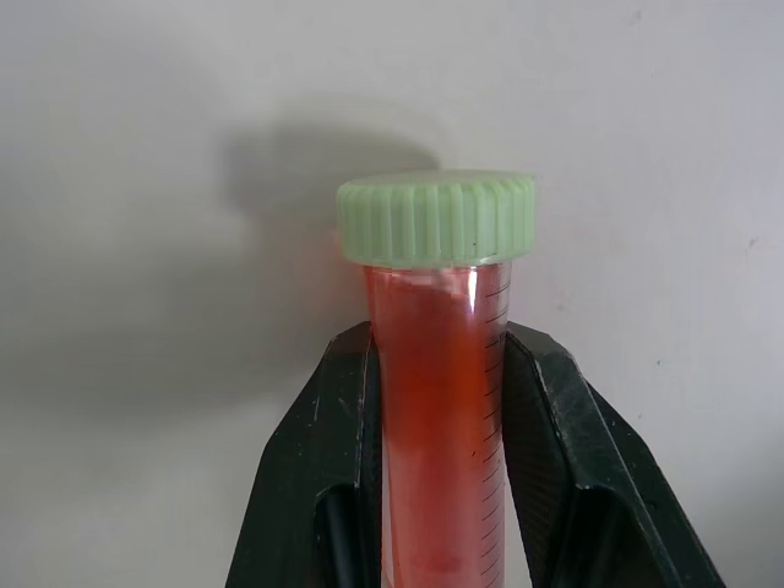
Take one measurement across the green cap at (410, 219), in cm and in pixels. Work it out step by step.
Actual size ≈ 3.3 cm
Edges: (338, 222), (533, 214)
Size in the image = √((533 - 338)² + (222 - 214)²) = 195 px
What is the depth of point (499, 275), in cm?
8.5
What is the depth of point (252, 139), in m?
0.092
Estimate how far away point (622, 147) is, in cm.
11.7
